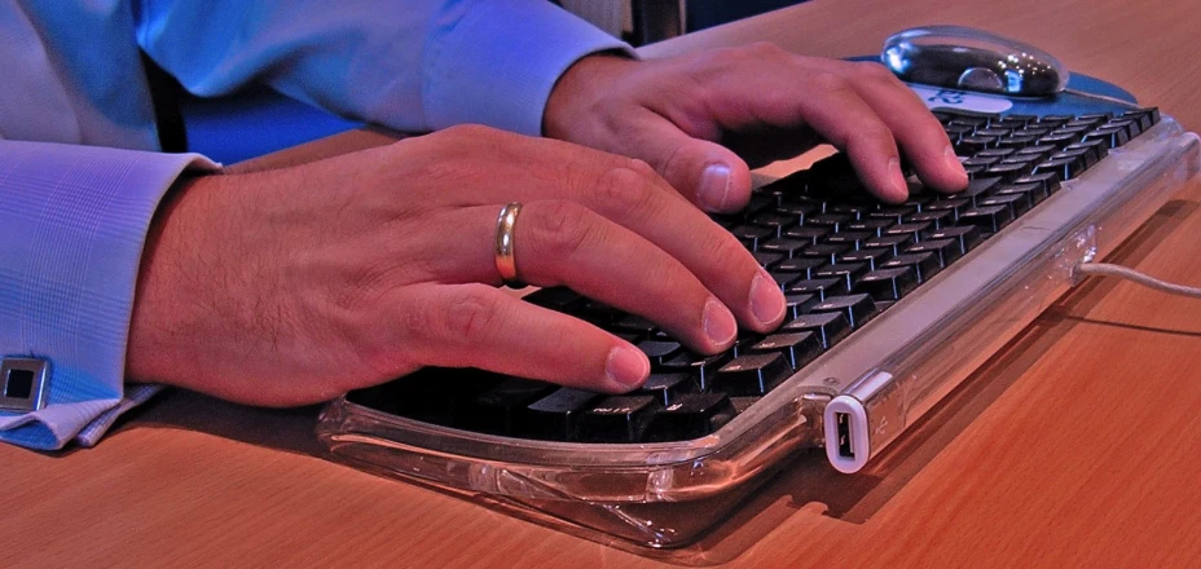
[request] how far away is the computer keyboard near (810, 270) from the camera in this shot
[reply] The camera is 62.5 centimetres from the computer keyboard near (810, 270).
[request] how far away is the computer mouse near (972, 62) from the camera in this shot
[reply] The camera is 91.9 centimetres from the computer mouse near (972, 62).
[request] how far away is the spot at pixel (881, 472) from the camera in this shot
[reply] The camera is 54.7 centimetres from the spot at pixel (881, 472).
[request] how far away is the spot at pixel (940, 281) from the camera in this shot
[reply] The camera is 61.5 centimetres from the spot at pixel (940, 281).
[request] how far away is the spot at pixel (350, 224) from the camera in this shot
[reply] The camera is 61.7 centimetres from the spot at pixel (350, 224).
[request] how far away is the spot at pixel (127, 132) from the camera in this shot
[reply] The camera is 95.7 centimetres from the spot at pixel (127, 132).
